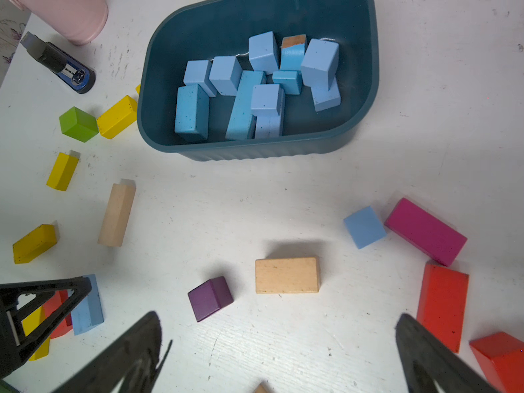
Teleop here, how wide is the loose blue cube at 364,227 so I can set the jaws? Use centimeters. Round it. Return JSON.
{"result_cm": 3}

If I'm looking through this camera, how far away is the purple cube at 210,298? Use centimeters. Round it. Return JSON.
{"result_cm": 22}

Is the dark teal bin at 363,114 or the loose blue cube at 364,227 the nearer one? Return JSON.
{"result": "dark teal bin"}

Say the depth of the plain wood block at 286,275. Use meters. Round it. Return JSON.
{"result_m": 0.21}

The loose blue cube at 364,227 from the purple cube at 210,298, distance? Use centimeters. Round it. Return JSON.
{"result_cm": 16}

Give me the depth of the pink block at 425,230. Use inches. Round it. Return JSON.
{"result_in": 8}

